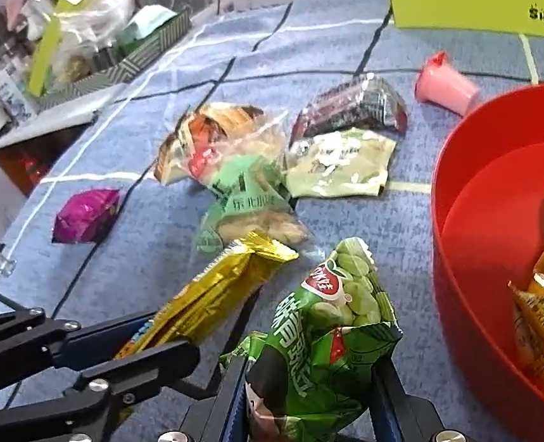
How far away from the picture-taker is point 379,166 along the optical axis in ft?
0.770

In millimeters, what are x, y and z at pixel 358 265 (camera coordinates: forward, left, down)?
(117, -26, 13)

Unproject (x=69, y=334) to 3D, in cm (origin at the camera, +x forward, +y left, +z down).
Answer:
(15.9, 9.6, 5.0)

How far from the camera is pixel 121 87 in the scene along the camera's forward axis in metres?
0.624

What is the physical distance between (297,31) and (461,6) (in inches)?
8.56

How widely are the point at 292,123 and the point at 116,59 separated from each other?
0.513 metres

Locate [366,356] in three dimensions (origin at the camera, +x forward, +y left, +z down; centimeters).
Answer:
(9.8, -2.5, 3.6)

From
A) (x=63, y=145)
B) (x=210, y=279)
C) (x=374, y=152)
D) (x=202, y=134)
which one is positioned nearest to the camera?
(x=210, y=279)

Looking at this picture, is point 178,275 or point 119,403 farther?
point 178,275

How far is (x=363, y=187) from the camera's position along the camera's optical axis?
0.227 metres

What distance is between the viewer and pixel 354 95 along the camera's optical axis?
285 mm

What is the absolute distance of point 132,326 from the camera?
6.68 inches

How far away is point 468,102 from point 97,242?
31.6 centimetres

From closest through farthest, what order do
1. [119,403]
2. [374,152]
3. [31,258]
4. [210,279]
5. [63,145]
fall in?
[119,403] < [210,279] < [374,152] < [31,258] < [63,145]

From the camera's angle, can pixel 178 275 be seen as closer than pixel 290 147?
Yes

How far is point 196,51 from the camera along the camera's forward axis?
0.558 m

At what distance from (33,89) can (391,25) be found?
2.389 feet

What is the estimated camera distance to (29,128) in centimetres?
73.1

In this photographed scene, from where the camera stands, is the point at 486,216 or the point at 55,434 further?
the point at 486,216

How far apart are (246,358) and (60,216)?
270 millimetres

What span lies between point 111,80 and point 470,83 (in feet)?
1.978

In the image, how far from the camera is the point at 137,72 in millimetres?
641

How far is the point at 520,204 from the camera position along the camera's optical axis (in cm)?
19.0
